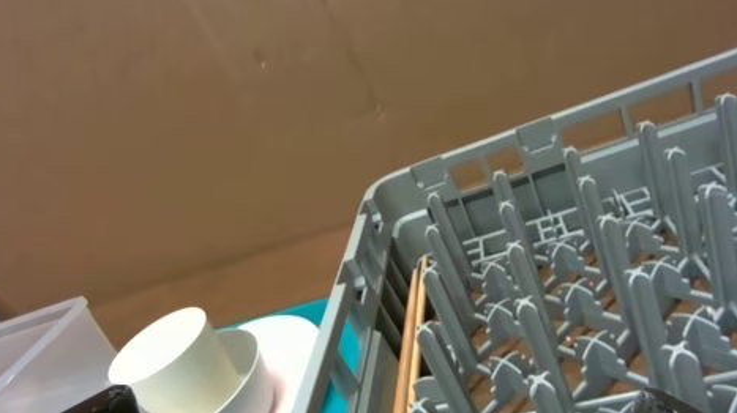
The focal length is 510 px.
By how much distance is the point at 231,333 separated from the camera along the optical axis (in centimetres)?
41.7

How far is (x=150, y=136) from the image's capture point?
2.197 ft

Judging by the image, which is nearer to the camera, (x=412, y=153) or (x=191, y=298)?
(x=412, y=153)

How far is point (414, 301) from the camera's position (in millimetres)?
410

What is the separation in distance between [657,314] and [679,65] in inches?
15.38

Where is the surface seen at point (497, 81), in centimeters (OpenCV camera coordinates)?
(14.1, -13.6, 55.9)

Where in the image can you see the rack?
[639, 262]

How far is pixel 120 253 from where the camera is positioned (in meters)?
0.771

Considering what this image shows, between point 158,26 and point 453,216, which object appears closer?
point 453,216

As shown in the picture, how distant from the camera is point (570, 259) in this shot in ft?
1.258

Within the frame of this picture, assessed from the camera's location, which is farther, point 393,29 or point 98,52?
point 98,52

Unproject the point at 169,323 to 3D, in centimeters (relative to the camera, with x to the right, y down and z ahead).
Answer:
(-15.3, 9.1, 39.4)

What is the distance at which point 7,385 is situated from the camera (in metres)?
0.423

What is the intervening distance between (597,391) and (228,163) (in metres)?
0.518

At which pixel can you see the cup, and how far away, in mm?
[185, 364], 348 mm

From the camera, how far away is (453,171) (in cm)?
46.7

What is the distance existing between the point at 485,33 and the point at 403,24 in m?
0.087

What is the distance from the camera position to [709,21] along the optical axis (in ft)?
1.627

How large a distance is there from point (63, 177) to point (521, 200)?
62.7 cm
